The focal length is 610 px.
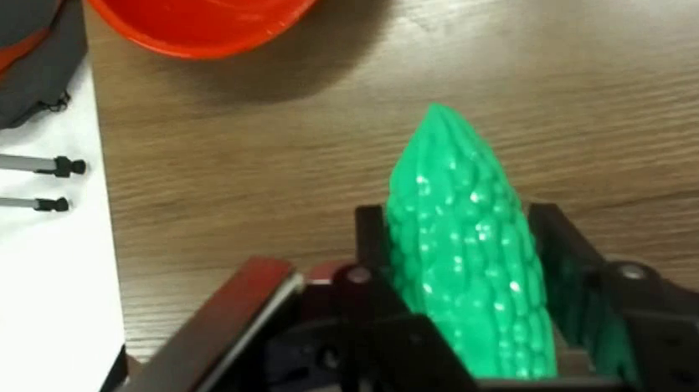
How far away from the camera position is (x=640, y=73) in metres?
0.293

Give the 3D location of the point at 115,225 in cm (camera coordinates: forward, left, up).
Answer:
(37.4, 14.2, -1.8)

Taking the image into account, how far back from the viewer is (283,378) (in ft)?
0.380

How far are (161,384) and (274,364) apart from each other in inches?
0.94

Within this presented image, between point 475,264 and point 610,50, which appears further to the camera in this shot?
point 610,50

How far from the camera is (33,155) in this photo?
3.926 ft

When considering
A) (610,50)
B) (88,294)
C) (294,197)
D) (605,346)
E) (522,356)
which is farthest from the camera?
(88,294)

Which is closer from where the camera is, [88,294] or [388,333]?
[388,333]

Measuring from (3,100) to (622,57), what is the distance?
111.3 centimetres

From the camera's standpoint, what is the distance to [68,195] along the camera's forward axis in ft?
3.896

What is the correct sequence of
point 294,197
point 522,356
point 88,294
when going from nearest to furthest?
point 522,356
point 294,197
point 88,294

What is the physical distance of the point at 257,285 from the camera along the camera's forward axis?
12.0 centimetres

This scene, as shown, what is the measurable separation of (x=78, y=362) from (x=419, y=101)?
110.4 cm

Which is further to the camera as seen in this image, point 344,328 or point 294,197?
point 294,197

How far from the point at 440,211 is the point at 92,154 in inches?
44.48

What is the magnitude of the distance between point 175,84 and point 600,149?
237mm

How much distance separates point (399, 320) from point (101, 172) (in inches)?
45.92

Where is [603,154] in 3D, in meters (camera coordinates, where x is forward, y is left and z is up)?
(0.300, -0.125, 0.021)

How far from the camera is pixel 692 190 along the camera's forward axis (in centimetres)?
29.1

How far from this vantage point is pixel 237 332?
0.107 metres

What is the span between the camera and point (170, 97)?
14.21 inches

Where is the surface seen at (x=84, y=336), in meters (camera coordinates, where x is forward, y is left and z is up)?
(1.193, 0.509, -0.270)

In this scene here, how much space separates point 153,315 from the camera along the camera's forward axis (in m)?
0.371
